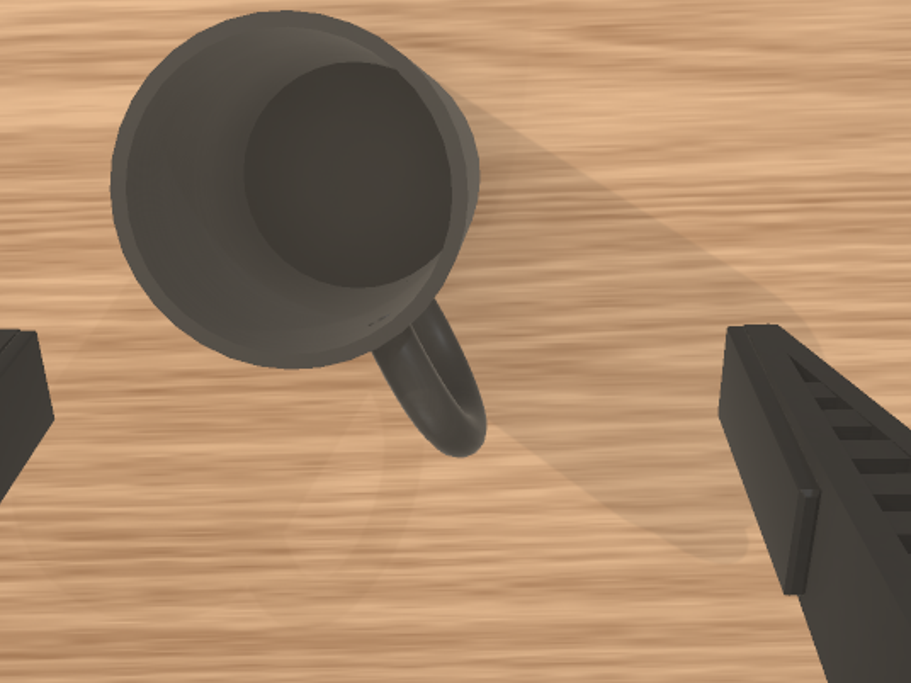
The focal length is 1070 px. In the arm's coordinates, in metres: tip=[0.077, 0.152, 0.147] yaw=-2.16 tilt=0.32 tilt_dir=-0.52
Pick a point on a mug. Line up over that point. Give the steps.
Mug: pixel (305, 206)
Going straight down, the gripper lands at: (440, 265)
Offset right in the image ~ -0.042 m
Offset up in the image ~ 0.005 m
Image right, in the arm's axes = (cos(yaw), sin(yaw)) = (cos(-2.16), sin(-2.16)) = (-0.556, -0.831)
Image up, in the arm's axes = (-sin(yaw), cos(yaw)) = (0.831, -0.556)
Move = offset right * image right + offset up * image up = -0.042 * (-0.556, -0.831) + 0.005 * (0.831, -0.556) = (0.028, 0.032) m
New position = tip + move = (0.077, 0.152) + (0.028, 0.032) = (0.105, 0.184) m
Distance to move = sqrt(0.028**2 + 0.032**2) = 0.043 m
Lined up already (within 0.02 m)? 0.043 >= 0.02, so no
